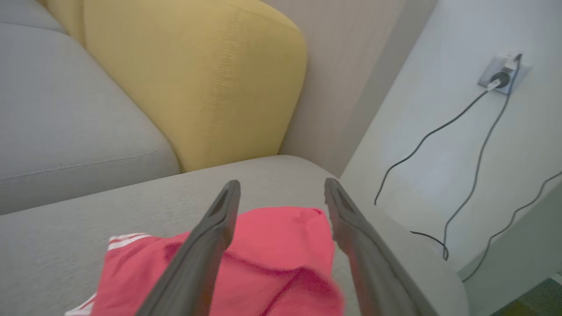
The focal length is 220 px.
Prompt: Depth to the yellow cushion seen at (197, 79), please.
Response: It's 45.3 centimeters away.

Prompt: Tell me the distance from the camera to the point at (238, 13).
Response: Depth: 42.1 centimeters.

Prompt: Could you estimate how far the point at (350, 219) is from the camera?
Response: I'd say 7.9 centimeters.

